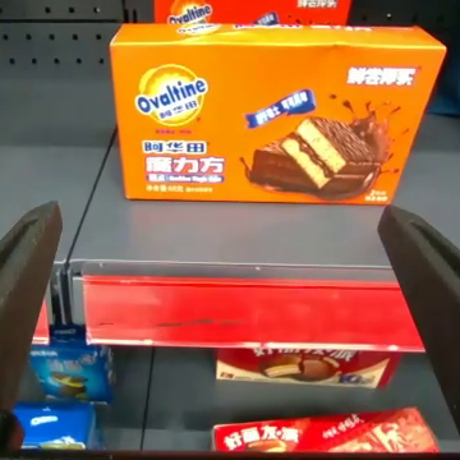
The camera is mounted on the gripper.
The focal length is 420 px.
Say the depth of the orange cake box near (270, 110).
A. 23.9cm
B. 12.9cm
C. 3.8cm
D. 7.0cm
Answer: A
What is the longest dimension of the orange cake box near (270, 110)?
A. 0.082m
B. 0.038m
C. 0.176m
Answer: C
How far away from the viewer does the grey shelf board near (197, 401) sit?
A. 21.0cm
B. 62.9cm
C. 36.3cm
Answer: B
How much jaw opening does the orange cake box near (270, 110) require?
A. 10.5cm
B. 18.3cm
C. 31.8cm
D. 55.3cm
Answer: A
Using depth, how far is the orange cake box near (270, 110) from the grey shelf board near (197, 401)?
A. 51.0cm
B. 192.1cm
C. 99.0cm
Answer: A
